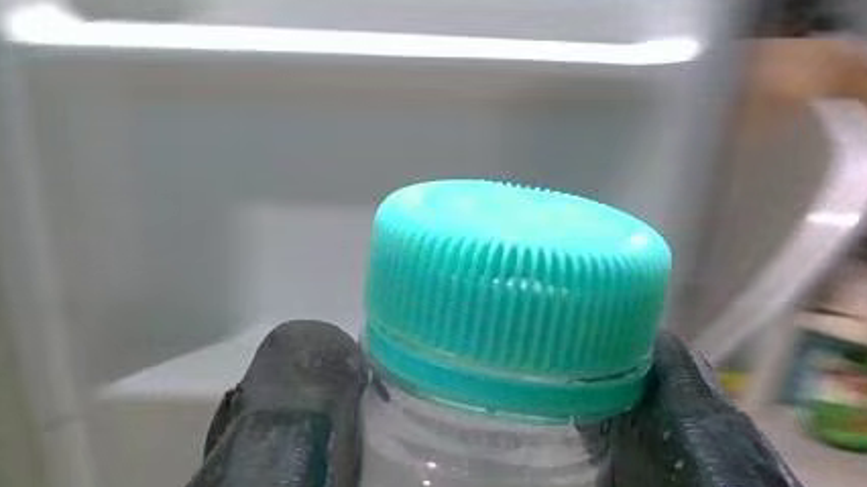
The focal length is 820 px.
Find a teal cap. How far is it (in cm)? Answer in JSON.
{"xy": [519, 296], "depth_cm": 7.3}
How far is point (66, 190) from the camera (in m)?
0.44
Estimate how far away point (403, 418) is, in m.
0.08
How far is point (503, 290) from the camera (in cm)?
7.3
